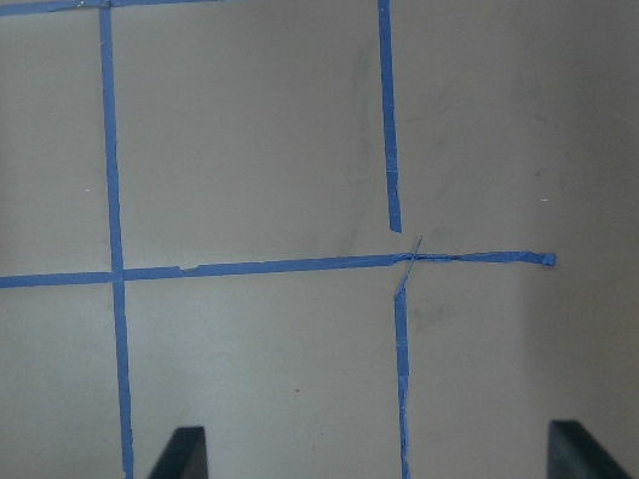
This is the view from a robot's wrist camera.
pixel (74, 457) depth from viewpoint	49.6 centimeters
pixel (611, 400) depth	47.9 centimeters
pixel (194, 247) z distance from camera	49.2 centimeters
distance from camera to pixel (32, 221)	49.6 centimeters
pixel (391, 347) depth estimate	48.6 centimeters
